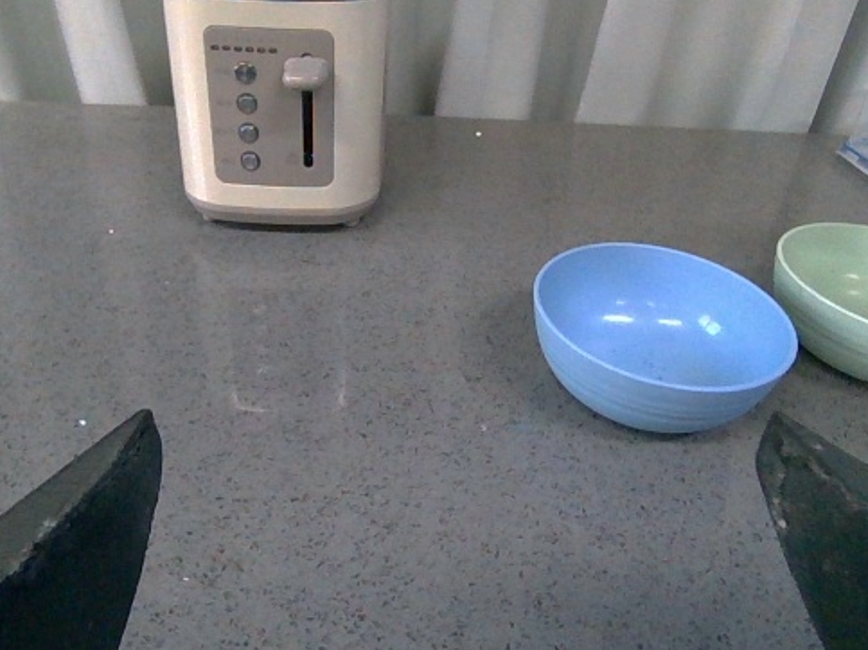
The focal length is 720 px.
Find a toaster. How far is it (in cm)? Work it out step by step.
Position in the image: (275, 15)
Edge pixels: (174, 75), (384, 81)
Apparent size = √((384 - 174)² + (81 - 75)²) = 210 px
True size ≈ 14.1 cm
Distance from the camera = focal length × true size / apparent size = 720 × 14.1 / 210 = 48.3 cm
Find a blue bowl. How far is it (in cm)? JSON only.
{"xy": [656, 334], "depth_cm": 42.7}
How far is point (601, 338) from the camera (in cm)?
42.7
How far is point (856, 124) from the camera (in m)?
0.72
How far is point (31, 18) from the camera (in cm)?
75.0
